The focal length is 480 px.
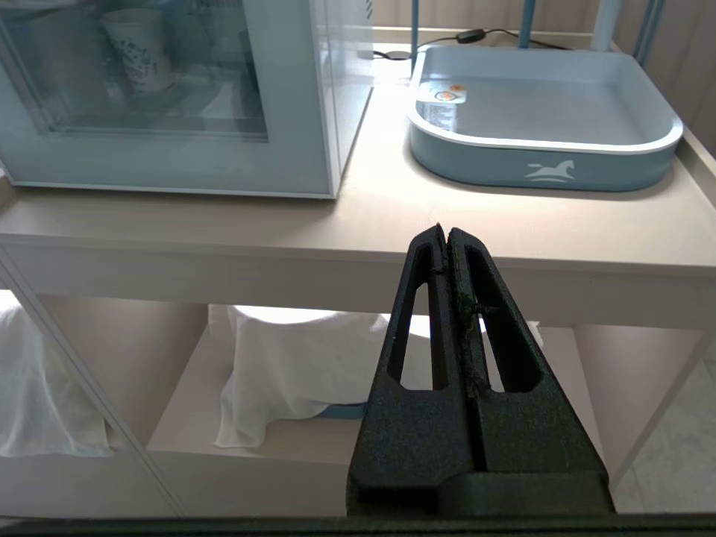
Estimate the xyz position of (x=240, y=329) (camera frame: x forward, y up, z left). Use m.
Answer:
(0.794, -0.098, 0.187)

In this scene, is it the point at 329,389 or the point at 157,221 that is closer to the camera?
the point at 157,221

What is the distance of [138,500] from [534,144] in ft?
3.444

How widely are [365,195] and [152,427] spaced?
634mm

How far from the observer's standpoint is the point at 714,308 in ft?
1.606

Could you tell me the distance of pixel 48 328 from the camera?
26.72 inches

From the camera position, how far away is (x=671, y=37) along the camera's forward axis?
2.965 ft

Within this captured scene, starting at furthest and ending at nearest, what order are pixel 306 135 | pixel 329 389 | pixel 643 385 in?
pixel 329 389 → pixel 643 385 → pixel 306 135

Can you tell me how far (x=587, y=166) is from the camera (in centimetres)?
52.8

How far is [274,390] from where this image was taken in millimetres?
842

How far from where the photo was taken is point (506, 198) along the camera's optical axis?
0.548 m

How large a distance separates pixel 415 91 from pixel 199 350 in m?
0.699

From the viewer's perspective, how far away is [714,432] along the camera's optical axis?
1275 mm

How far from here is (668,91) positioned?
97.4 cm

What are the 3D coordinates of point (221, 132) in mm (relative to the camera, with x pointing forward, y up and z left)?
(510, 139, 139)

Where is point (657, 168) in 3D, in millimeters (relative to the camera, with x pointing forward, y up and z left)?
(534, 118, -351)

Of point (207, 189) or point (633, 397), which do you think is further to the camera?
point (633, 397)

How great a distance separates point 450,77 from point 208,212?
0.480m

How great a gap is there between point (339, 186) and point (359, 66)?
171 millimetres

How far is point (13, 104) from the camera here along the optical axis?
523mm

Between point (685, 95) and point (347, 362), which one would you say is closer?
point (347, 362)

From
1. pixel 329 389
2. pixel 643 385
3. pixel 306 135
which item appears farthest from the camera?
pixel 329 389

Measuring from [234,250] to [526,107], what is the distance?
49.8cm
